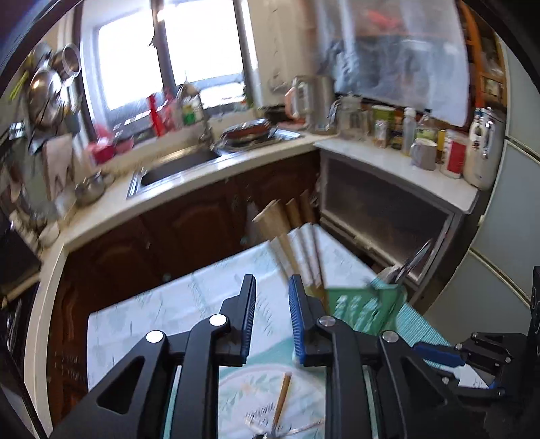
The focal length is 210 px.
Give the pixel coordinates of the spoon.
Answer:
[409, 262]

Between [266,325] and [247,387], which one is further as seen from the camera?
[266,325]

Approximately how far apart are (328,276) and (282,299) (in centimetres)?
10.4

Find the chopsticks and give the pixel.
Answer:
(278, 222)

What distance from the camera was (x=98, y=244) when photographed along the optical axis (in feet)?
1.759

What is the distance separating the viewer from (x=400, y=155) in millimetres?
618

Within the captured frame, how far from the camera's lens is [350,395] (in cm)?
4.1

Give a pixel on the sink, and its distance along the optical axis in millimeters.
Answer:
[174,165], 839 millimeters

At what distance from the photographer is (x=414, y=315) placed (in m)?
0.285

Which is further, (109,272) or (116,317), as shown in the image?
(109,272)

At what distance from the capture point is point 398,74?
53.6cm

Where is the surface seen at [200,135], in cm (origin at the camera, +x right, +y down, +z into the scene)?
(-36.4, -49.7, 98.8)

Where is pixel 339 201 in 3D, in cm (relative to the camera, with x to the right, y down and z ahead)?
(28.5, -11.2, 80.5)

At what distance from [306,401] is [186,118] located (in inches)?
49.17

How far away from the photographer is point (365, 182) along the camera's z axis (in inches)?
25.43

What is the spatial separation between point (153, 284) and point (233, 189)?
49.4cm

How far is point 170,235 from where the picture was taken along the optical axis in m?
0.675

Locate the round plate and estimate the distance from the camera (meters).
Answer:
[242, 394], 0.232 meters

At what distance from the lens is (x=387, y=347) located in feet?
0.183

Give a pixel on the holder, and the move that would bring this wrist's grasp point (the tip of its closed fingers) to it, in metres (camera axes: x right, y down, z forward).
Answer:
[365,308], offset (0.117, 0.062, 0.089)

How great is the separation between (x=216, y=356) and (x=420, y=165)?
2.374ft

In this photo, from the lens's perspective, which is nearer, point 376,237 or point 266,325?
point 266,325
